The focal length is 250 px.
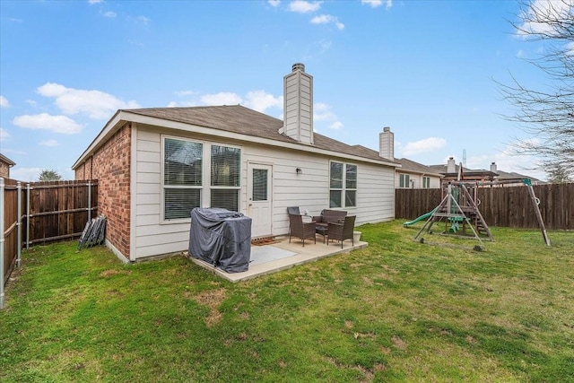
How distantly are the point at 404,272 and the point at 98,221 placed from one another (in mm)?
7333

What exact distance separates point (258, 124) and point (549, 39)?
21.9 ft

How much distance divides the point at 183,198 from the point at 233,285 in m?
2.39

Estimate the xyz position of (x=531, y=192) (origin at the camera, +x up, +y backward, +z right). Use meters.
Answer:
(-0.03, -7.83, 7.52)

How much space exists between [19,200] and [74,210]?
2547 mm

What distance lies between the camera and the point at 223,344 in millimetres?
2480

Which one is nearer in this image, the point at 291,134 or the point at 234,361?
the point at 234,361

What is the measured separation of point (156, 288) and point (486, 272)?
5839 millimetres

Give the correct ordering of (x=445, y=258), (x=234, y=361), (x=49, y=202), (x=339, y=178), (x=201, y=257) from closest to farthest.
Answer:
1. (x=234, y=361)
2. (x=201, y=257)
3. (x=445, y=258)
4. (x=49, y=202)
5. (x=339, y=178)

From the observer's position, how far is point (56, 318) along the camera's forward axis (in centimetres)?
298

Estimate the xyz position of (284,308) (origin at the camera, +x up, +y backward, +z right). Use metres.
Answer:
(-1.49, -3.25, -0.03)

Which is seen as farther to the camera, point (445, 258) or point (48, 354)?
point (445, 258)

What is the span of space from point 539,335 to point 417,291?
137 centimetres

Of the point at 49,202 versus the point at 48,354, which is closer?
the point at 48,354

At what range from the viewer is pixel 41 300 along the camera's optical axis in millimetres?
3459

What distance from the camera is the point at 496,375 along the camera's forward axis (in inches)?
83.0

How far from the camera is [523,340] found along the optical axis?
2.62 metres

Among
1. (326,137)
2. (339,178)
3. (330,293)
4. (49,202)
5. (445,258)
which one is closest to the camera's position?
(330,293)

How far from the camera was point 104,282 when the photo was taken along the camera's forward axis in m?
4.07

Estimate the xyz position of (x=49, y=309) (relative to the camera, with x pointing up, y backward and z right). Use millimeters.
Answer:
(-1481, -3209, -2990)

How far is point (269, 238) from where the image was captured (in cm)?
712

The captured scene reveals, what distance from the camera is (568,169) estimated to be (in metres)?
3.92

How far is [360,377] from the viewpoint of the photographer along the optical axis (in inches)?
81.3
